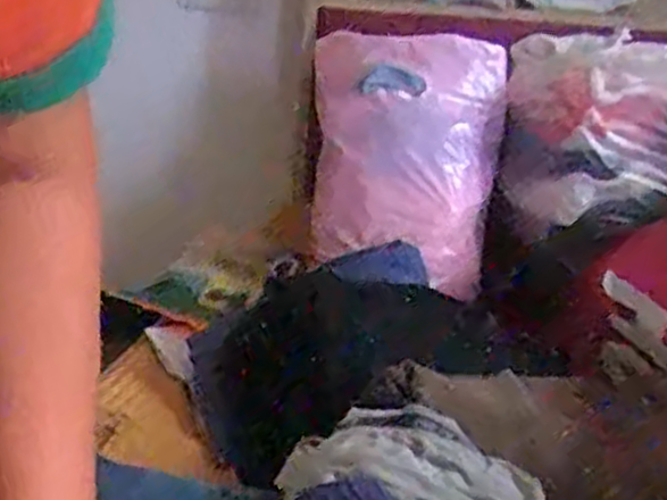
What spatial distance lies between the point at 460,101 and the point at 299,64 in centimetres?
26.2

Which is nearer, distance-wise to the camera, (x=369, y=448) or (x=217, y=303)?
(x=369, y=448)

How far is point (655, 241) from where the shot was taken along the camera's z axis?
881 millimetres

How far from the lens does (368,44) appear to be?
103.2 cm

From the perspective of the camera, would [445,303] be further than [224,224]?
No

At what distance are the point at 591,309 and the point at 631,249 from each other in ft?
0.274

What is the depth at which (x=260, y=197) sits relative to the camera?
105.7cm

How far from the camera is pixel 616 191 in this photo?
94.0 centimetres

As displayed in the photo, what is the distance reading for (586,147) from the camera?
3.136 ft

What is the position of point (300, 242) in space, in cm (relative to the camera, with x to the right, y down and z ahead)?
(-3.7, -0.8, 102.1)

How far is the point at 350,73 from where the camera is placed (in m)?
1.027

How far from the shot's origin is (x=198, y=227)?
41.91 inches

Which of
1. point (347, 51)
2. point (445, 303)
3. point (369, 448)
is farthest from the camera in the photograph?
point (347, 51)

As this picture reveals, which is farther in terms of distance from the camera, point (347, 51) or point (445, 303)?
point (347, 51)

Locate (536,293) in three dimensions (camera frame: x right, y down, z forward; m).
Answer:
(0.204, 0.044, 0.923)

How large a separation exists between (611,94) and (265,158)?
391mm

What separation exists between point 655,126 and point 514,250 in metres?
0.187

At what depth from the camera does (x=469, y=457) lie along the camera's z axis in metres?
0.629

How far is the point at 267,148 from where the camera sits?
1.077m

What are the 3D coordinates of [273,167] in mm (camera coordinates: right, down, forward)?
(-71, -96, 1068)

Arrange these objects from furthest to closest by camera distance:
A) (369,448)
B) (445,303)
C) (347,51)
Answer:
(347,51) > (445,303) > (369,448)

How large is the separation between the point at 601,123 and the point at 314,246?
1.074ft

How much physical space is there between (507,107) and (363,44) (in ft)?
0.582
